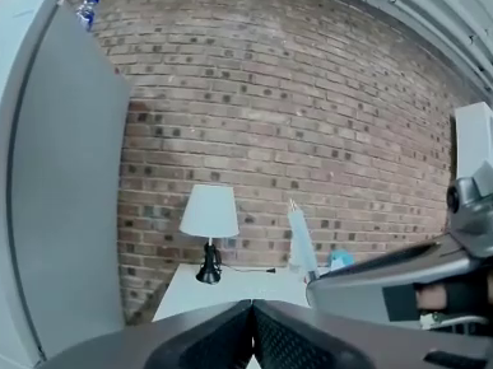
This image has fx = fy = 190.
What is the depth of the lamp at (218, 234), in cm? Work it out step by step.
Actual size ≈ 15.8 cm
Edge pixels: (189, 234), (236, 234)
Apparent size = 236 - 189 = 47 px
Distance from the camera = focal length * actual size / apparent size = 190 * 15.8 / 47 = 63.9 cm
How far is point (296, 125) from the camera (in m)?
0.841
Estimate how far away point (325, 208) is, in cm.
90.2
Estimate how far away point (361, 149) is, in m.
0.902
